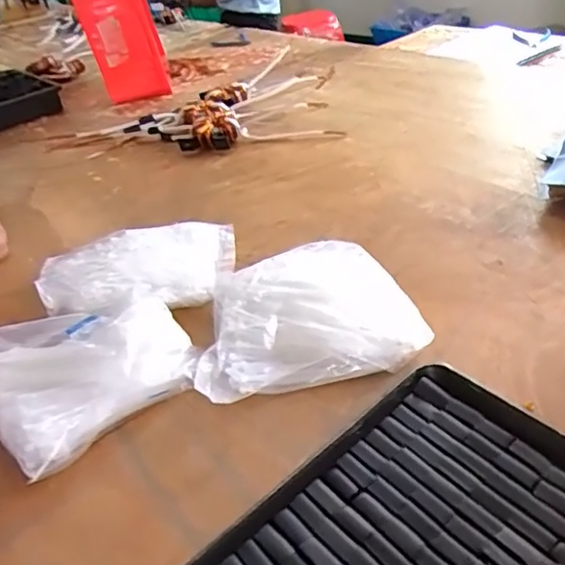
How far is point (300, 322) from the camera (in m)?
0.58
